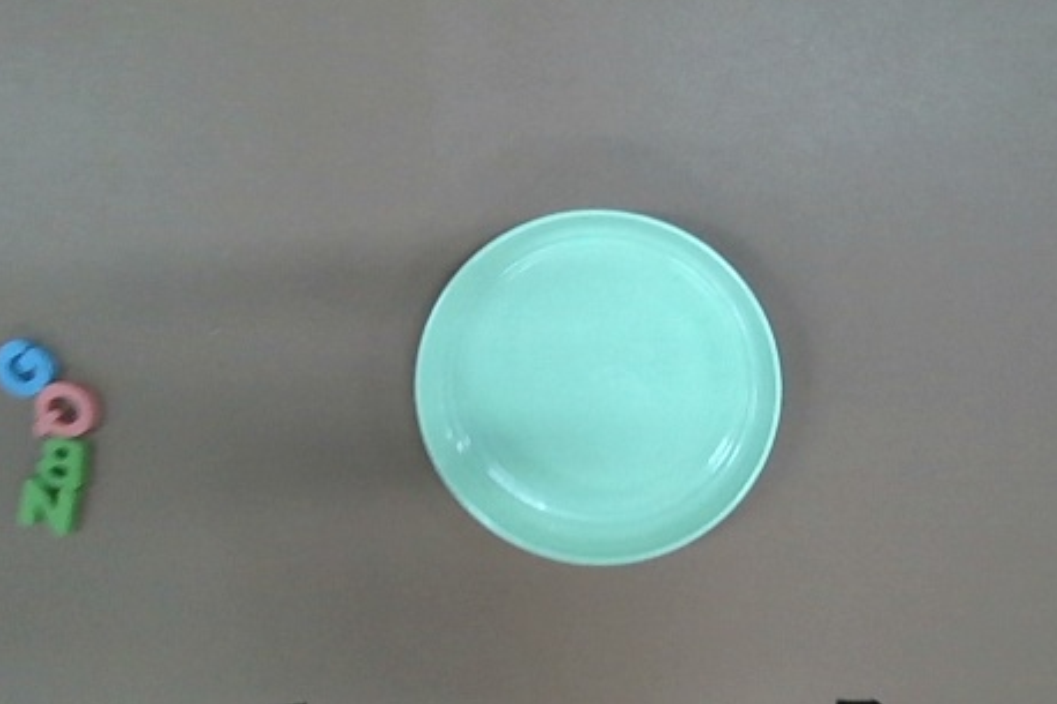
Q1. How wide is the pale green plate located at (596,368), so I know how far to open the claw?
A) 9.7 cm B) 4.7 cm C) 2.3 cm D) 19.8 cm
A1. D)

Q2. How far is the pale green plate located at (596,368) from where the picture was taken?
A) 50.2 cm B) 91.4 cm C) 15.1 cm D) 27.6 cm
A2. A)

